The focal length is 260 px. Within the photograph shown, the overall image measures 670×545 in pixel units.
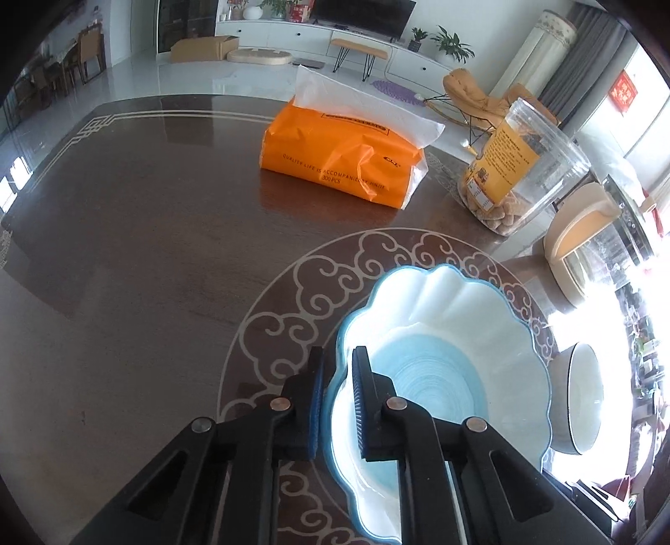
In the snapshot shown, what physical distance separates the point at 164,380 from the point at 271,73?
87.12 inches

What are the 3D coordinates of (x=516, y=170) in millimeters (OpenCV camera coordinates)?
(185, -123, 201)

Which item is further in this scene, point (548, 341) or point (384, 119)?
point (548, 341)

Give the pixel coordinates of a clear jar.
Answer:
(519, 168)

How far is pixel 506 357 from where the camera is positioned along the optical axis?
0.537 ft

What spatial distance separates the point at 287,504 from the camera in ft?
0.382

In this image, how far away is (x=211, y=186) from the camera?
0.201 m

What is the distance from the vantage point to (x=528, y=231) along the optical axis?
1.039ft

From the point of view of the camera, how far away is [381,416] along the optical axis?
0.248 feet

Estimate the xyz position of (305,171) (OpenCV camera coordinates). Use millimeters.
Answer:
(-30, -105, 213)

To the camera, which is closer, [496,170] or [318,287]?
[318,287]

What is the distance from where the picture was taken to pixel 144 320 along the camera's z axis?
0.463 ft

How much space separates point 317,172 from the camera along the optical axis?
212 mm

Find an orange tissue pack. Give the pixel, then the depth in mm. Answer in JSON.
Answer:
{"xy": [339, 164], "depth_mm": 206}

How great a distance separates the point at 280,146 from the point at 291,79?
1914 mm

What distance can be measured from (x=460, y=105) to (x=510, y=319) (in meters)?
1.788

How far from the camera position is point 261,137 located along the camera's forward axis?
24.7 centimetres

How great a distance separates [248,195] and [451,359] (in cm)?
21.3

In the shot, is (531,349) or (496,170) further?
(496,170)
